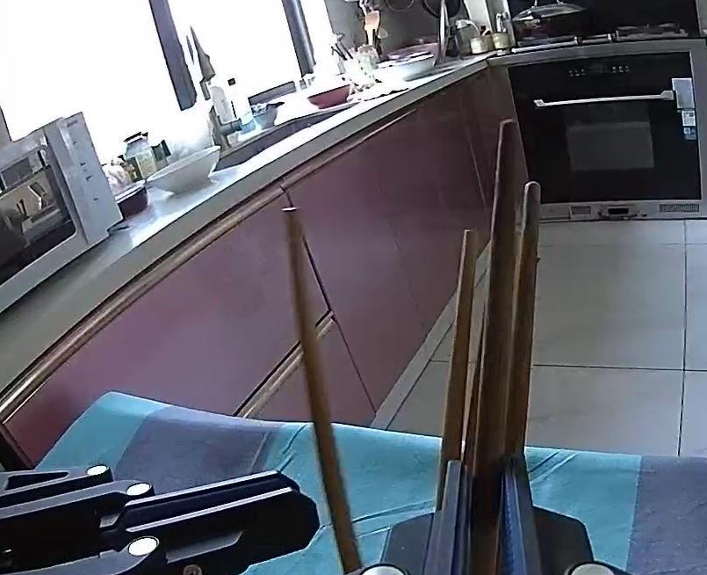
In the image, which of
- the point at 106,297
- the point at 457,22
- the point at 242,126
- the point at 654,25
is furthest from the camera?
the point at 457,22

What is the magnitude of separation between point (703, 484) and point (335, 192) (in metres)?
1.133

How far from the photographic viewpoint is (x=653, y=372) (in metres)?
1.300

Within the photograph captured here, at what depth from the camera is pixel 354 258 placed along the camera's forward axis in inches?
53.17

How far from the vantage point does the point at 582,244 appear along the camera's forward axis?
2.057 m

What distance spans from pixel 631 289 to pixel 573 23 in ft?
3.912

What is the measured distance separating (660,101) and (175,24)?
1.833 meters

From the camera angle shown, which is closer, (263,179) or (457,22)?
(263,179)

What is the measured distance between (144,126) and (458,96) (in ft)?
3.736

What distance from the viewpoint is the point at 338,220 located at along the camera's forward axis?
129.6 cm

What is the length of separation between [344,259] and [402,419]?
1.611ft

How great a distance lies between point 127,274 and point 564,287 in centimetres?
150.0

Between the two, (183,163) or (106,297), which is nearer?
(106,297)

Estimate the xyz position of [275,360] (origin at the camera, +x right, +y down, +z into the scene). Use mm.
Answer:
(-162, 144, 1092)

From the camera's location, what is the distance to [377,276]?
4.738ft

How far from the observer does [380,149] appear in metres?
1.463

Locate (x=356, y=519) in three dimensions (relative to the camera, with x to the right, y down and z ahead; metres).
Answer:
(-0.003, 0.140, 0.310)

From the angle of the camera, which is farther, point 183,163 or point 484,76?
point 484,76

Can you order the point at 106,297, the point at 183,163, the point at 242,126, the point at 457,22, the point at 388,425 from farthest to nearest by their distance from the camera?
the point at 457,22
the point at 242,126
the point at 388,425
the point at 183,163
the point at 106,297

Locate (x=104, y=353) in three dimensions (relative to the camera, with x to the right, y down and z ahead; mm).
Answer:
(-389, 88, 765)

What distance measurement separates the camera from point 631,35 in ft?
5.911

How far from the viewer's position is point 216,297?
970mm

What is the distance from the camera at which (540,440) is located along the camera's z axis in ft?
4.106
